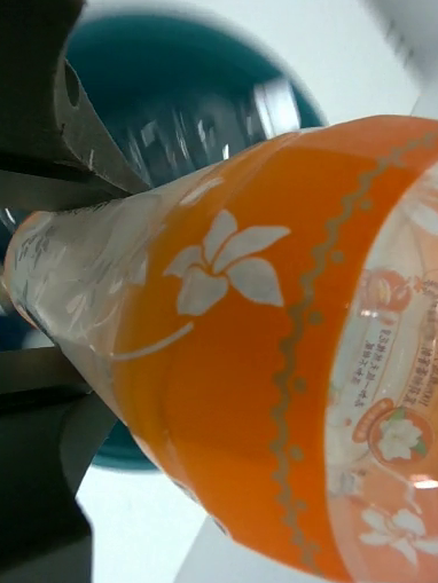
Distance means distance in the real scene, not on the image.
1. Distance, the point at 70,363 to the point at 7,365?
around 1.3 cm
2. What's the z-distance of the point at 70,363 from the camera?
around 9.6 cm
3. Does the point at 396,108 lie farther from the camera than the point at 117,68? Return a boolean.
true
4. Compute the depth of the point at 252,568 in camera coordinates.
around 52.2 cm
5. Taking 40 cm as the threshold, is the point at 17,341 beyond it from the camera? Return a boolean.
false
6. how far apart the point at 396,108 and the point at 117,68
around 59.5 cm
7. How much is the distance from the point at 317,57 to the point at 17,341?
around 55.5 cm
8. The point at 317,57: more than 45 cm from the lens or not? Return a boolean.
true
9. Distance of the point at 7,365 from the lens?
around 9.6 cm
